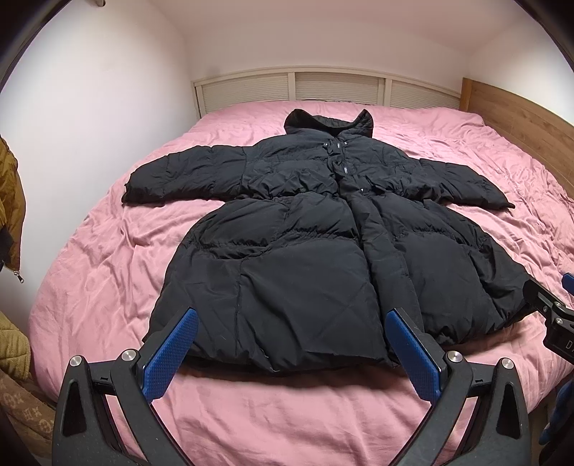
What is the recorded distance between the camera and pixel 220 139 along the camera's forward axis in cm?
79.5

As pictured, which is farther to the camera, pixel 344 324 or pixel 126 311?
pixel 126 311

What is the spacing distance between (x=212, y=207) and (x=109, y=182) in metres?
0.783

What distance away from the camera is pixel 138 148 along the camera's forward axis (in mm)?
925

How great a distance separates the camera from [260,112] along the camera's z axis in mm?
1142

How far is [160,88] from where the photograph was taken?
96.4cm

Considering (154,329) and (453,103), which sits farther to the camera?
(453,103)

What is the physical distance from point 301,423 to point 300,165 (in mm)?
498

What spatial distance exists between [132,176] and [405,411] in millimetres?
724

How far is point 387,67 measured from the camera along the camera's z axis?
114.2cm

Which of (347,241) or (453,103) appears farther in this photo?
(453,103)

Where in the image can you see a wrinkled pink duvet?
[90, 280]

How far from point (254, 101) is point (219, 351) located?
5.807 ft

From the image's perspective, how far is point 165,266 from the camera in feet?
1.114

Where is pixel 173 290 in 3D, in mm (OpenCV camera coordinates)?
(-148, 59, 245)

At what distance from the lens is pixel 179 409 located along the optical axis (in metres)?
0.171

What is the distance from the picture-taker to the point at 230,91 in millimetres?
1395

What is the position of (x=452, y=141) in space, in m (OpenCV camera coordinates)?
(0.830, -0.525, 0.826)
